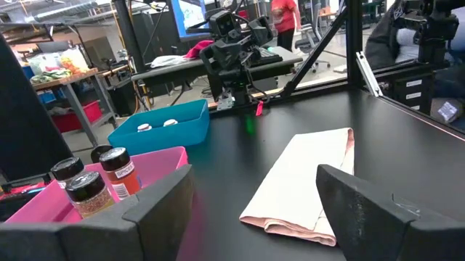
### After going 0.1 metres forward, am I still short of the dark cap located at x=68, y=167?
Yes

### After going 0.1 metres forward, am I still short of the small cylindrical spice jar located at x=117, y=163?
Yes

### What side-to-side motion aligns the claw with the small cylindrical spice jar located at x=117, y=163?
0.200 metres to the left

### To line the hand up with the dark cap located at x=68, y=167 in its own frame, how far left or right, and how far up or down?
0.285 metres to the left, 0.130 metres down

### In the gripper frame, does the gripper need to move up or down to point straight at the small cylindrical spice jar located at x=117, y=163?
Down

